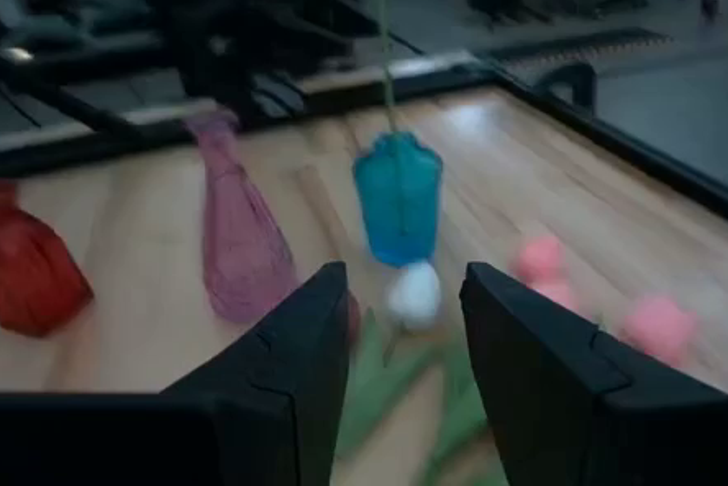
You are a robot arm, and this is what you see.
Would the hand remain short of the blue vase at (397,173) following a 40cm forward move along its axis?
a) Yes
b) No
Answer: b
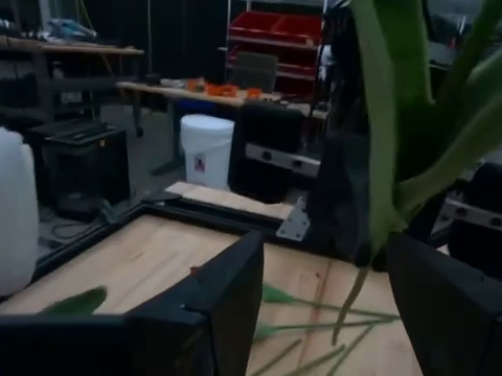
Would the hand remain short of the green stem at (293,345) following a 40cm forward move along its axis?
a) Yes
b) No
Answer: b
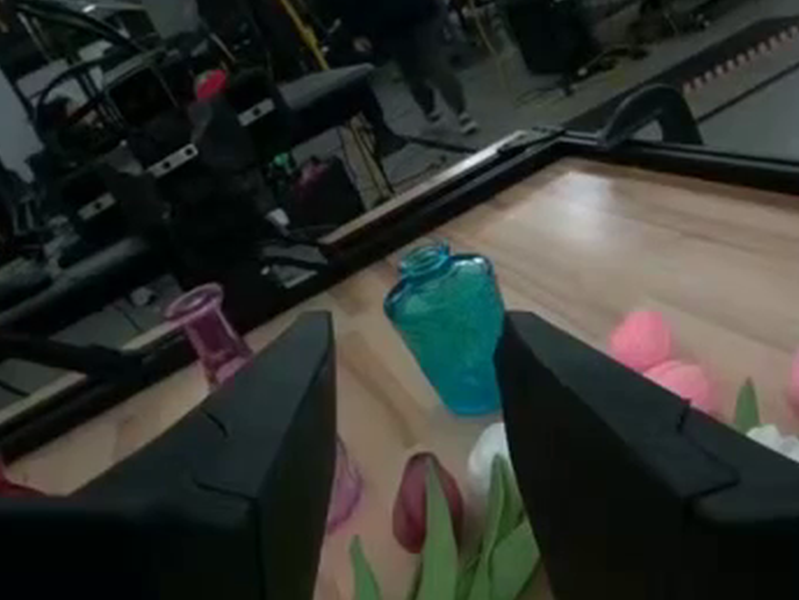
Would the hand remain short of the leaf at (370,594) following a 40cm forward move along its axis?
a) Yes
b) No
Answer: b
